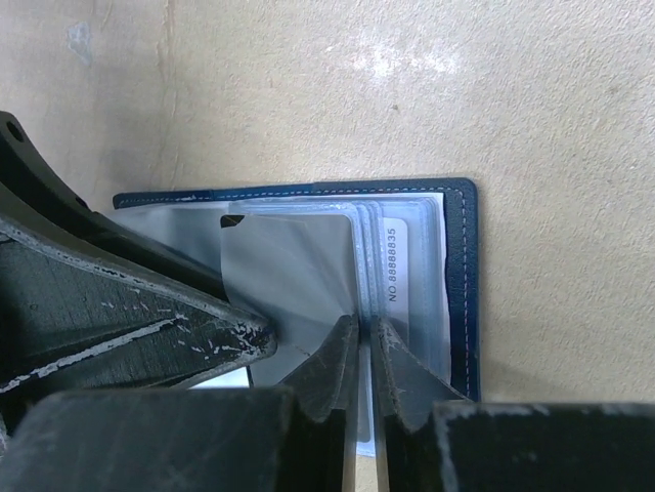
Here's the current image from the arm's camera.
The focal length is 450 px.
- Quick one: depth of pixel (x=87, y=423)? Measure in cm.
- 3.3 cm
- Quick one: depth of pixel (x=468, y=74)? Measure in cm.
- 12.6 cm
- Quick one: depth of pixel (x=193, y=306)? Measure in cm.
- 15.3 cm
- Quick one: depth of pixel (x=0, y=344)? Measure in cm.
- 13.8 cm
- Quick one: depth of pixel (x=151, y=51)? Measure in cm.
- 18.4 cm
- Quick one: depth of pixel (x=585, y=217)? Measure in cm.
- 12.0 cm
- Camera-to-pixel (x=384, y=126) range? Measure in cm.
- 14.3 cm
